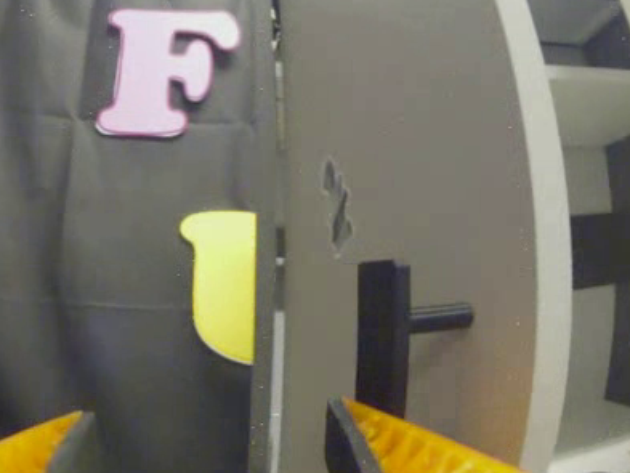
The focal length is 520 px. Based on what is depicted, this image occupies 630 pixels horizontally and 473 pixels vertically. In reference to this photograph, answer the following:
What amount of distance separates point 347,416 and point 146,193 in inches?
33.10

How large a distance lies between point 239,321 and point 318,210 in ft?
1.891

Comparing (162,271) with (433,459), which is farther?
(162,271)

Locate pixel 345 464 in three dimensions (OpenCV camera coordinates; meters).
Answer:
(0.012, 0.071, 0.128)

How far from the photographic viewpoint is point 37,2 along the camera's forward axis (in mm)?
912

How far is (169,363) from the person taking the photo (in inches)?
34.07

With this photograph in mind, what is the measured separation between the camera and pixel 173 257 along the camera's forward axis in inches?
35.33

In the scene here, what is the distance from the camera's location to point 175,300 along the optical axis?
884 millimetres

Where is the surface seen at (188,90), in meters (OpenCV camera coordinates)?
(-0.249, -0.330, 0.961)

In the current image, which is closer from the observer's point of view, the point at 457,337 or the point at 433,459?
the point at 433,459

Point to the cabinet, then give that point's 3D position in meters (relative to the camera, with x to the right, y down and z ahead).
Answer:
[592, 101], at (0.319, -0.150, 0.497)

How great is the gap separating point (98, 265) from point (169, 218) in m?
0.162

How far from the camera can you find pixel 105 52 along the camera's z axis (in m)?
0.932

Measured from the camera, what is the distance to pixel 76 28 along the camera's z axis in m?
0.925

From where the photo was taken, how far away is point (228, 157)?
37.46 inches

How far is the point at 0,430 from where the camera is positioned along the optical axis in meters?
0.773

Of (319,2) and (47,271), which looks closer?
(319,2)

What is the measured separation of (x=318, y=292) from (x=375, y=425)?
0.733ft
